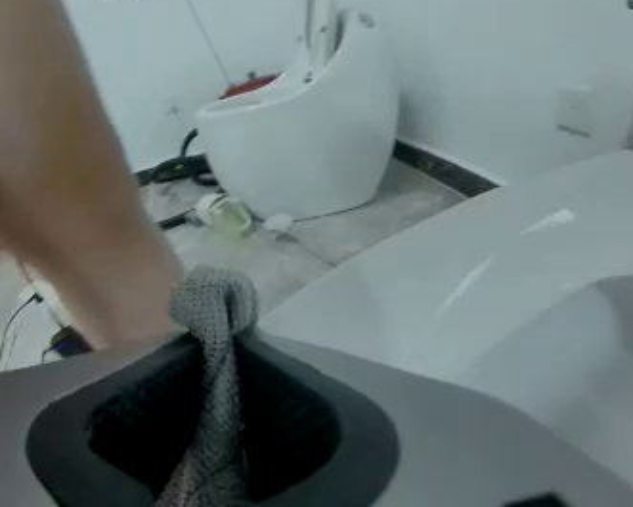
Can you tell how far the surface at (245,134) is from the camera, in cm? I'd say 76.0 centimetres.
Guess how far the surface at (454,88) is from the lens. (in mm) Estimated at 859 millimetres.
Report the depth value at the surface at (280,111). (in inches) Estimated at 28.5 inches.
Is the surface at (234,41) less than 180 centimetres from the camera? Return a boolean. true
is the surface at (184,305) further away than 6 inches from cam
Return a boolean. false
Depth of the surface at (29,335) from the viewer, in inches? The surface at (29,335) sits about 26.4 inches away.
